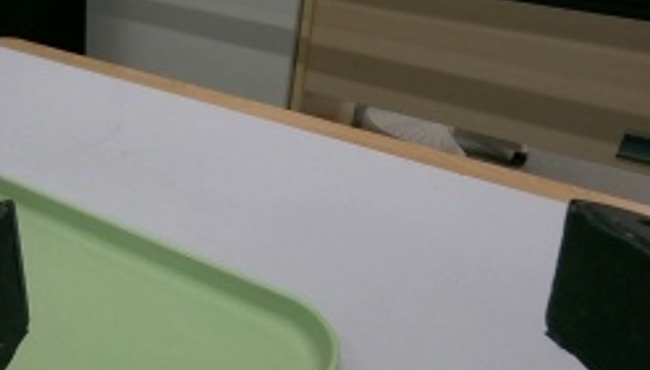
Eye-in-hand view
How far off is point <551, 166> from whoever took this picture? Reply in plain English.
Point <551, 166> is at a depth of 195.0 centimetres.

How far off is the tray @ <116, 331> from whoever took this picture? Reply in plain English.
The tray @ <116, 331> is at a depth of 22.6 centimetres.

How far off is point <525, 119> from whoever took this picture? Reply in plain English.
Point <525, 119> is at a depth of 137.5 centimetres.

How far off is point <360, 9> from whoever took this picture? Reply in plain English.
Point <360, 9> is at a depth of 140.5 centimetres.

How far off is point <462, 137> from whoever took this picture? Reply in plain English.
Point <462, 137> is at a depth of 199.4 centimetres.

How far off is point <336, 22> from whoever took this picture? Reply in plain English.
Point <336, 22> is at a depth of 144.0 centimetres.

